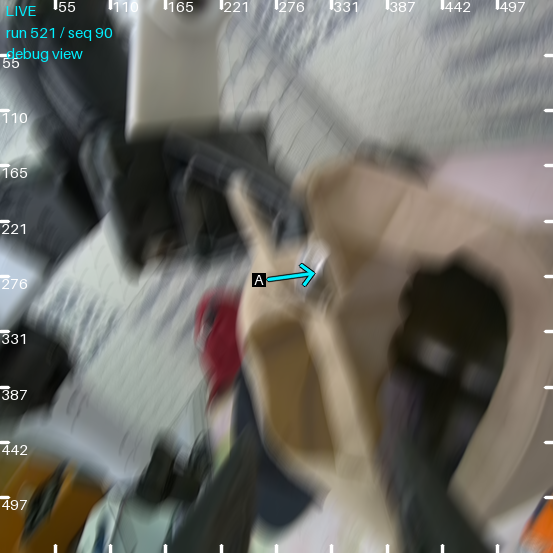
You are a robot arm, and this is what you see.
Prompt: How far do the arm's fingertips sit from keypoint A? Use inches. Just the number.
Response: 2.3

